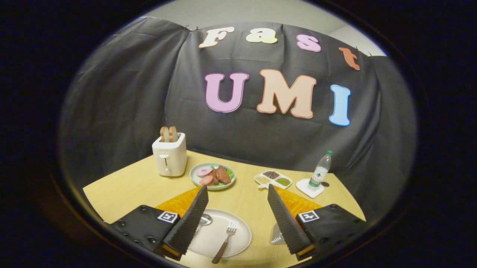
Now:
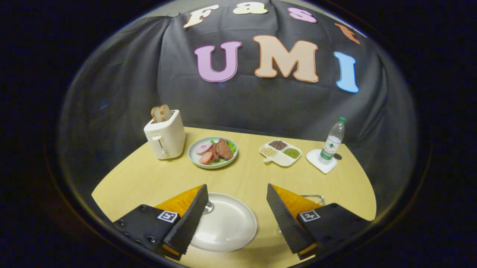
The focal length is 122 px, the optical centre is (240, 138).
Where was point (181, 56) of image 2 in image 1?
[192, 79]
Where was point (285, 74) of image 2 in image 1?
[283, 111]
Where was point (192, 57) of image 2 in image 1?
[202, 83]
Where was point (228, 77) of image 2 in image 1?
[232, 109]
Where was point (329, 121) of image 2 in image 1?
[319, 153]
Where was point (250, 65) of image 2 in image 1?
[253, 99]
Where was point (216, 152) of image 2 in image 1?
[216, 176]
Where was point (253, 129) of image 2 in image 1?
[249, 158]
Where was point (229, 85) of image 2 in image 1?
[232, 116]
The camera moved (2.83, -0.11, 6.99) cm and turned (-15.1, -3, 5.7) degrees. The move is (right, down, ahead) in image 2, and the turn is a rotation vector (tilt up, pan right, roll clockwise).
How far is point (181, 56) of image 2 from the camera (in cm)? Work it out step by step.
In image 1: (192, 79)
Lens distortion: too large to triangulate
Depth by eye ≈ 55.9 cm
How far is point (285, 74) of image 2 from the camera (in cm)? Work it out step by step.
In image 1: (283, 111)
Lens distortion: too large to triangulate
Depth by eye ≈ 52.4 cm
